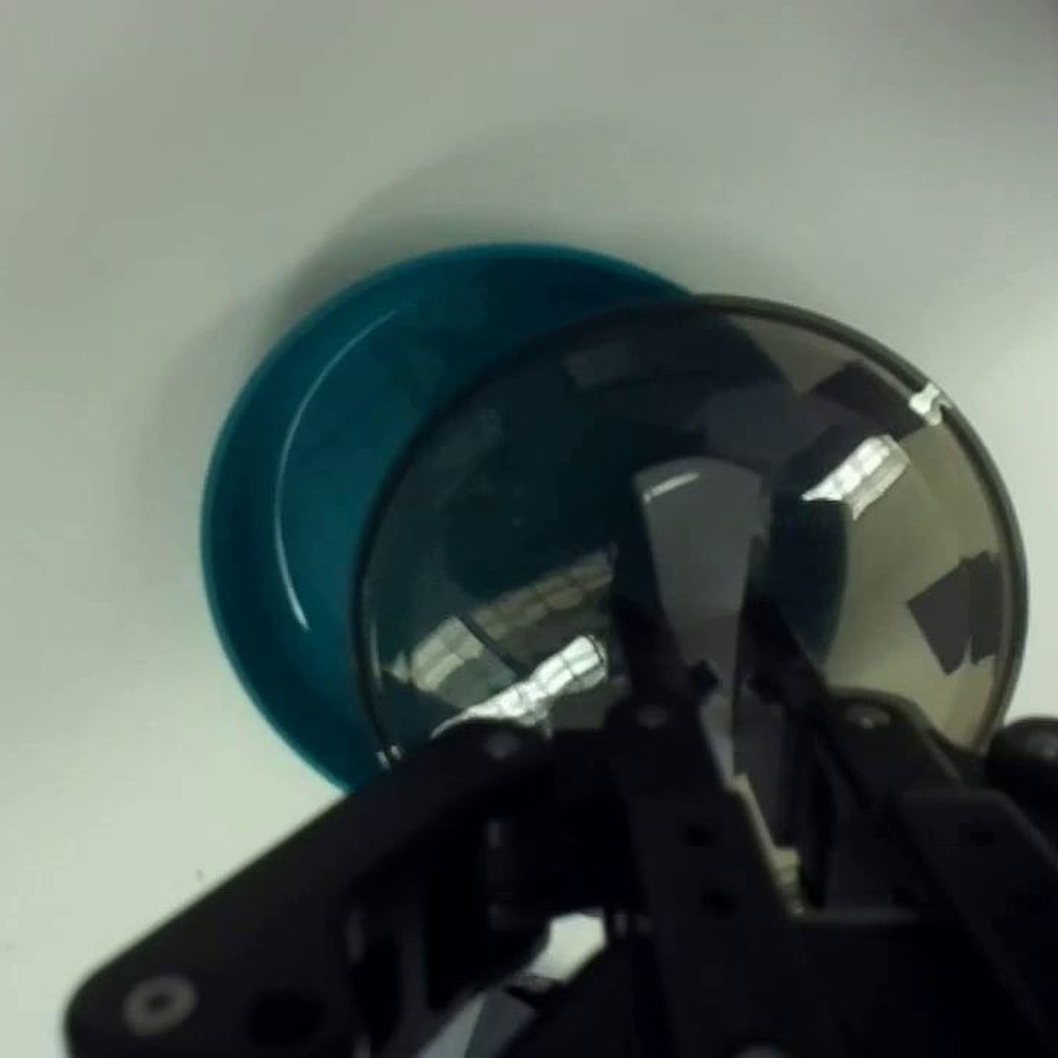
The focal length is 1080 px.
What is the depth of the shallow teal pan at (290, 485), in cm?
20.9
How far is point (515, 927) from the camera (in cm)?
12.2
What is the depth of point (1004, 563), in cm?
18.0
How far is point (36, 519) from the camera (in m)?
0.223
